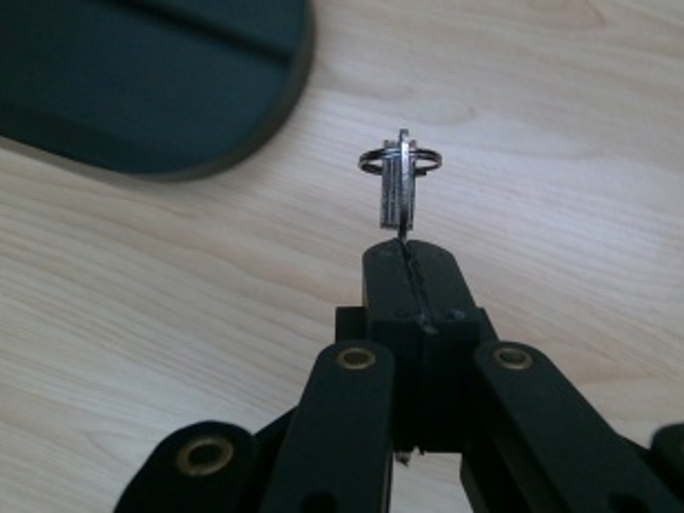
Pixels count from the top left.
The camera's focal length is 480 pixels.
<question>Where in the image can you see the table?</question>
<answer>(616, 156)</answer>
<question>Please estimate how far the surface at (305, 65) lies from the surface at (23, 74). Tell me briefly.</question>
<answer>Best guess: 15.0 centimeters.</answer>
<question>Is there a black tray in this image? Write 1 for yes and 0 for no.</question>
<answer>1</answer>
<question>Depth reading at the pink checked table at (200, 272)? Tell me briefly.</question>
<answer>I'd need a view that shows the pink checked table, and this one doesn't.</answer>
